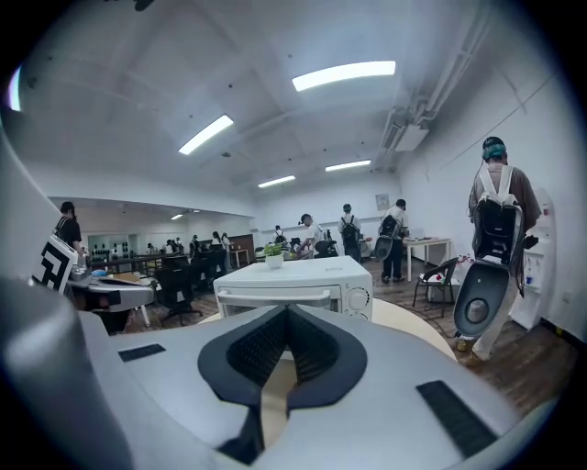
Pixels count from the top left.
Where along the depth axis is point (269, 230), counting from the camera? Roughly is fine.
5.3 m

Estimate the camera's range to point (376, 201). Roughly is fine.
4.1 m

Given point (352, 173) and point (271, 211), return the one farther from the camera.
Point (271, 211)

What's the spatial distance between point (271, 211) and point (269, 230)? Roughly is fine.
0.7 m

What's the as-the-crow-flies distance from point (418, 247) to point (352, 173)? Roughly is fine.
3.1 m

